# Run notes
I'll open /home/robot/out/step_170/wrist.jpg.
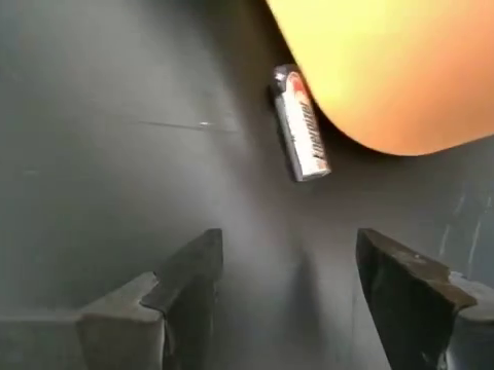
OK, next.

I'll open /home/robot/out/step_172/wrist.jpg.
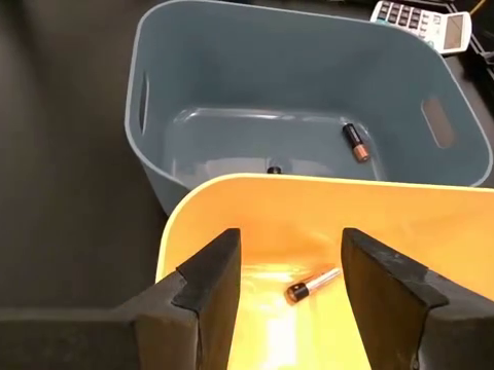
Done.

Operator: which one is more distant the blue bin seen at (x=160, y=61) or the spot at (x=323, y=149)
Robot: spot at (x=323, y=149)
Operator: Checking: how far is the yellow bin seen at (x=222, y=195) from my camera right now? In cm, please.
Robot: 21.0
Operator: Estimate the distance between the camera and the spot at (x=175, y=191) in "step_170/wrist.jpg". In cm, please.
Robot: 13.8
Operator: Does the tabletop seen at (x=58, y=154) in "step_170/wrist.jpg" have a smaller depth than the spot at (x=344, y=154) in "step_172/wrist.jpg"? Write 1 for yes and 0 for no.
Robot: 1
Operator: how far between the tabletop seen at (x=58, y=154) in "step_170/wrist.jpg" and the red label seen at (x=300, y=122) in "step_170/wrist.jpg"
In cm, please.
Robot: 10.0
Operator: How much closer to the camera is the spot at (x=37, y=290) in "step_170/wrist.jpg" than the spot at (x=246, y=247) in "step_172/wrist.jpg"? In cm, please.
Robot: 15.3
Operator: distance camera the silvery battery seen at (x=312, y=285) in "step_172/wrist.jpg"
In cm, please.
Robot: 28.8
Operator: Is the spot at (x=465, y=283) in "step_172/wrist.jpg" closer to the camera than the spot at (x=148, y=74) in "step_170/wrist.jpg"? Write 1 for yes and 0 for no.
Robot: 0
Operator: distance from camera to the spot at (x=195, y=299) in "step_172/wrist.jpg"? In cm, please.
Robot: 6.3
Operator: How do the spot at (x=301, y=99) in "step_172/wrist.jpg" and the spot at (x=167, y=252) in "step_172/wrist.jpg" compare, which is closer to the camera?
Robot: spot at (x=167, y=252) in "step_172/wrist.jpg"
